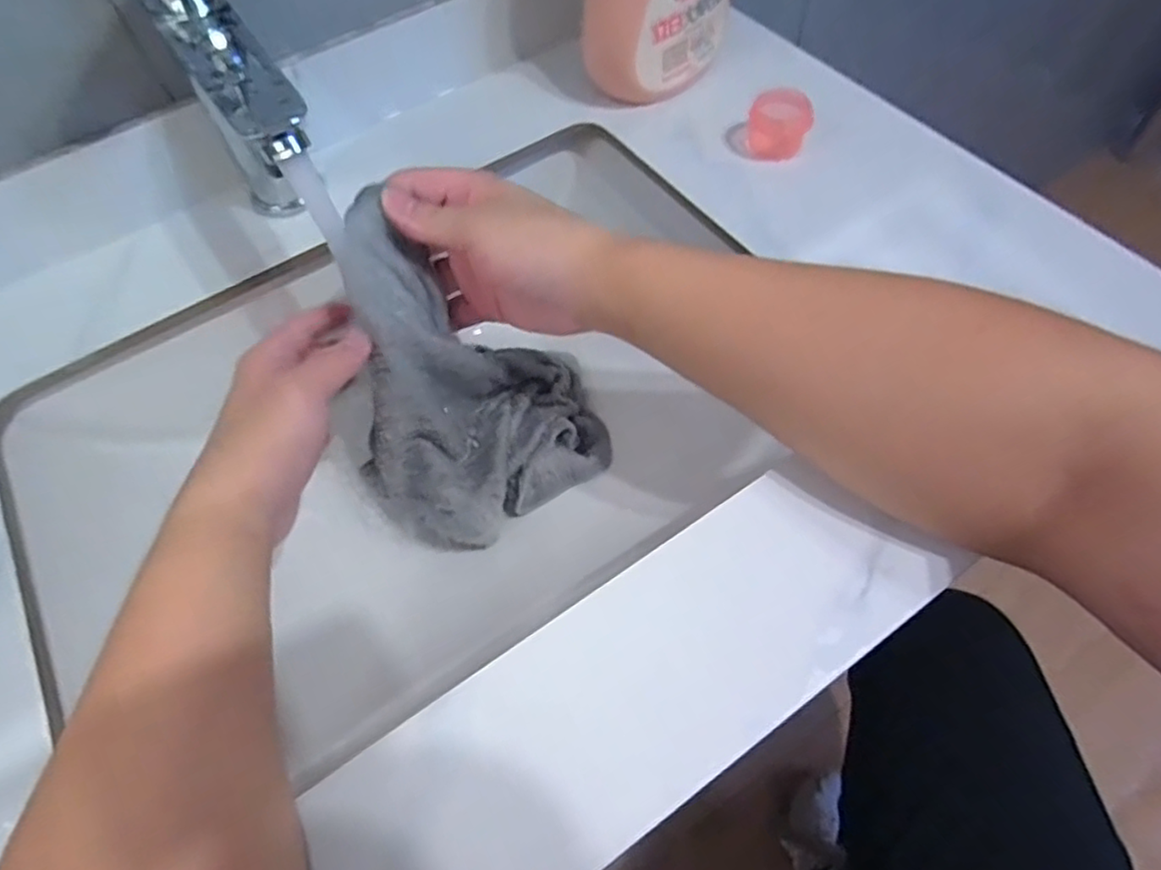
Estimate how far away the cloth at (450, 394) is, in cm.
39.7
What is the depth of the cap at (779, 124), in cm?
44.5
